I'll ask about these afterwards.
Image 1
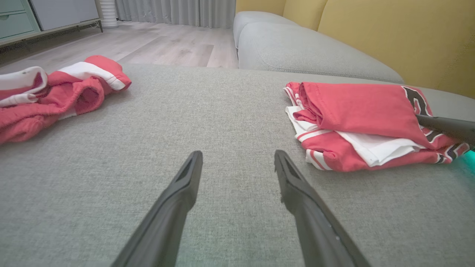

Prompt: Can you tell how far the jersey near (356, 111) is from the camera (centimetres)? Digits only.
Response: 19.8

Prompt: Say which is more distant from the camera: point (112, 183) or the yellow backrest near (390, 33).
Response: yellow backrest near (390, 33)

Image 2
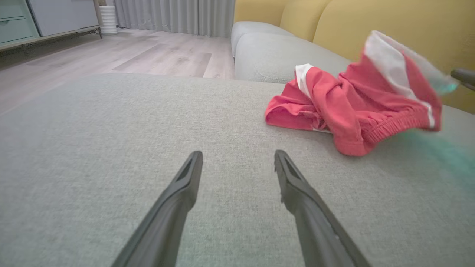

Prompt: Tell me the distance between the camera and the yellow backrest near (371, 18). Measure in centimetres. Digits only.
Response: 85.0

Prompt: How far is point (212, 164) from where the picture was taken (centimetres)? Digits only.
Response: 18.7

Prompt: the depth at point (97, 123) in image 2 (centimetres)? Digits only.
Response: 22.5

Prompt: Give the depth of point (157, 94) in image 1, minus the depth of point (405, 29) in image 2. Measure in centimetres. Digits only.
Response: -40.6

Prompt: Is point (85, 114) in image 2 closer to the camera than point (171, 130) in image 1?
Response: No.

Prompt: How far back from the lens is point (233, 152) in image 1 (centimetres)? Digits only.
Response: 18.2

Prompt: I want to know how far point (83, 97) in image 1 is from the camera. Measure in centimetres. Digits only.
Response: 21.6

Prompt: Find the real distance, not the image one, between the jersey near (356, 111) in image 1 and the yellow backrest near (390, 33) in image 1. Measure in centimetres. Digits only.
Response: 88.2

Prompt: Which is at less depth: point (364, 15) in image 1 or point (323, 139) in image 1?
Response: point (323, 139) in image 1

